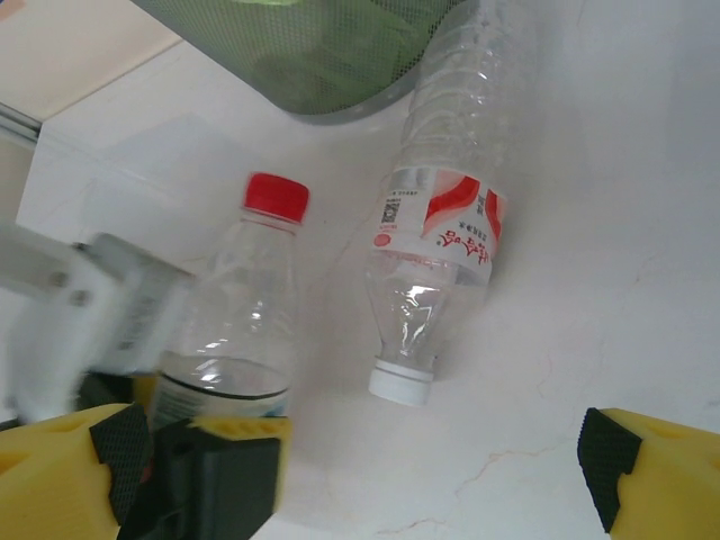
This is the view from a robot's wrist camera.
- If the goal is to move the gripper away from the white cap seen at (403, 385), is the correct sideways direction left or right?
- Left
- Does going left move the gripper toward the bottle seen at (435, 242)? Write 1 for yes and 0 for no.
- 0
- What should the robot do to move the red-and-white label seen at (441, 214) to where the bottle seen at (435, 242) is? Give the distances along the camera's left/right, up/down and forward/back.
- Left: 3 mm; down: 14 mm; back: 2 mm
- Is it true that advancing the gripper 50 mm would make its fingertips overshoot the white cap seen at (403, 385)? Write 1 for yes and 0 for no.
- 0
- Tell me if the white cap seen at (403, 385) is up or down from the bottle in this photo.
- Down
